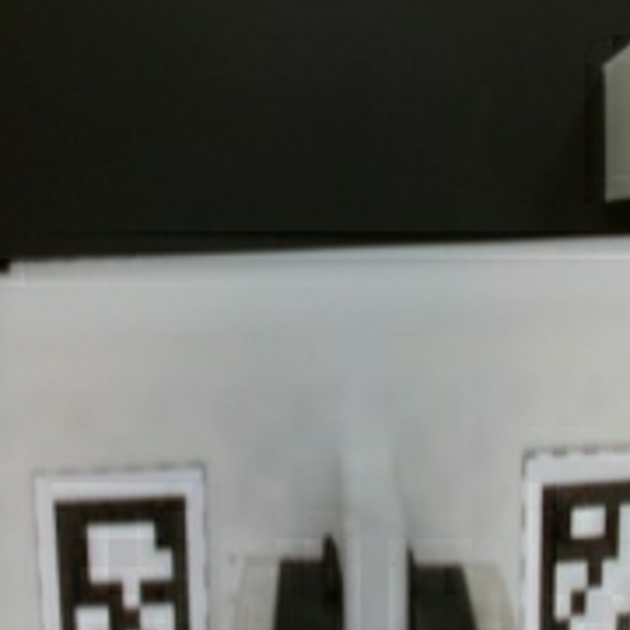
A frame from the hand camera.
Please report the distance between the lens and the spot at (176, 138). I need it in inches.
roughly 6.1 inches

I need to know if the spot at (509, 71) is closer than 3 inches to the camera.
no

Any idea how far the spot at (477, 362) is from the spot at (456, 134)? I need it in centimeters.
roughly 5.0 centimeters

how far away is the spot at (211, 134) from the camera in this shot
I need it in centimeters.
roughly 15.4 centimeters

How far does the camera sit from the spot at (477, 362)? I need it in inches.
roughly 4.4 inches

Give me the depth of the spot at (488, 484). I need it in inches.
roughly 4.5 inches

